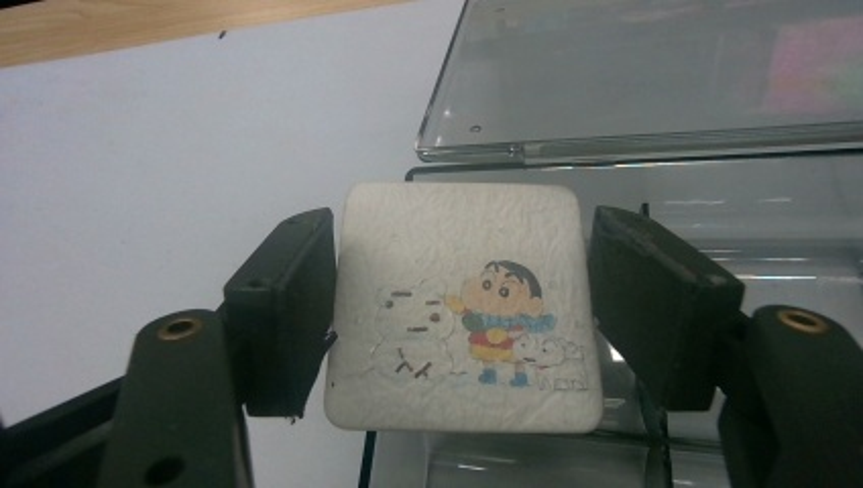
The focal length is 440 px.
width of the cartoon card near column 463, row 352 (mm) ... 50
